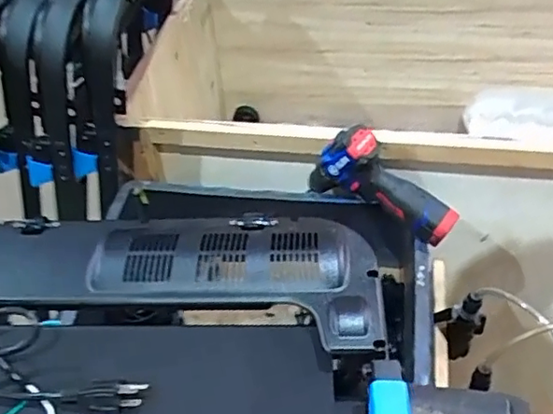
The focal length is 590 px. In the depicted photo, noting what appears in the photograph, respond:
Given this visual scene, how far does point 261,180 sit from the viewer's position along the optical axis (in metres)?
0.98

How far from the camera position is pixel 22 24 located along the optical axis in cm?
79.9

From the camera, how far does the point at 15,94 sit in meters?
0.84

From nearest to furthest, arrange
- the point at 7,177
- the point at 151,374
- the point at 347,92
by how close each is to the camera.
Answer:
the point at 151,374, the point at 7,177, the point at 347,92

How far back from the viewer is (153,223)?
61.5cm

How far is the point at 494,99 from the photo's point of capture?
1.43 m

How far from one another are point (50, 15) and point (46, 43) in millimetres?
44

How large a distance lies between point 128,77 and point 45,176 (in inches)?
15.07

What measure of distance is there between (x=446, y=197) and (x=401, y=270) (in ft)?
0.46

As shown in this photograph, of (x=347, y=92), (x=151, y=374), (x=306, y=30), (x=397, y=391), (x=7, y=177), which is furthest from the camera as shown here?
(x=347, y=92)

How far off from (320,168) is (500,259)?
0.39 metres

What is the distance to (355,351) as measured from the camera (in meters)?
0.50

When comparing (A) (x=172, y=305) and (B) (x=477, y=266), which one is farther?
(B) (x=477, y=266)

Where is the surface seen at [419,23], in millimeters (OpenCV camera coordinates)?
(339, -433, 1404)

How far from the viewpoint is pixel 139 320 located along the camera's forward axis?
0.56 m

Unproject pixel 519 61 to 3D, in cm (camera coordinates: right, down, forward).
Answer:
(57.6, -34.5, 140.1)

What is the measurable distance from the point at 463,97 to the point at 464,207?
617 mm

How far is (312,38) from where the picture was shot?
57.77 inches

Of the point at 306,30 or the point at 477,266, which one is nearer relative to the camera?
the point at 477,266

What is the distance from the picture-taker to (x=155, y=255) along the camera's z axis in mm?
574

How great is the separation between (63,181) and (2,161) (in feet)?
0.34

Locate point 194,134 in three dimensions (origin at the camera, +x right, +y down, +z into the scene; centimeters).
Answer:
(-12.4, -11.0, 90.7)
